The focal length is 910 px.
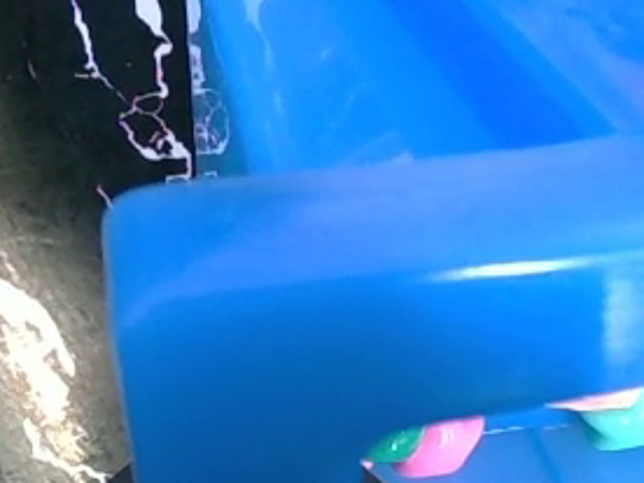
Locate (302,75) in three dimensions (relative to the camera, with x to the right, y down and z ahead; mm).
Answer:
(-2, -17, 93)

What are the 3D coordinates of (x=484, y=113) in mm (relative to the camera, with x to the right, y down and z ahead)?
(15, -12, 85)

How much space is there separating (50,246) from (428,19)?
13.3 cm

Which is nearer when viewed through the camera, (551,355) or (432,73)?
(551,355)

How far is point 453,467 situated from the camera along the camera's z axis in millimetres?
202

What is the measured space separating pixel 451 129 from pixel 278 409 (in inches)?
1.57

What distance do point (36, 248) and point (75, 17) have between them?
0.053m

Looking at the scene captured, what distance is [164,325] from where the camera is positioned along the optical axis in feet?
0.155

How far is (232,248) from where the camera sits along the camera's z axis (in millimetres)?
50

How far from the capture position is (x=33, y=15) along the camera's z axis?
19.0cm

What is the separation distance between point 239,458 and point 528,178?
24mm

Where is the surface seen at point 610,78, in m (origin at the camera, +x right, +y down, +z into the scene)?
(0.024, -0.013, 0.077)

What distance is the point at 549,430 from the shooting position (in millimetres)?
215

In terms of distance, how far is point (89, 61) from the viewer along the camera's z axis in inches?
7.75

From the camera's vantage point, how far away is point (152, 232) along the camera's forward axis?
0.051 m

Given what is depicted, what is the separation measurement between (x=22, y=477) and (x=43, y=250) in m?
0.060

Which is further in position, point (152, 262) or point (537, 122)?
point (537, 122)

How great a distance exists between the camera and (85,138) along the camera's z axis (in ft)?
0.661

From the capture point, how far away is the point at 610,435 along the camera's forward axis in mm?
210
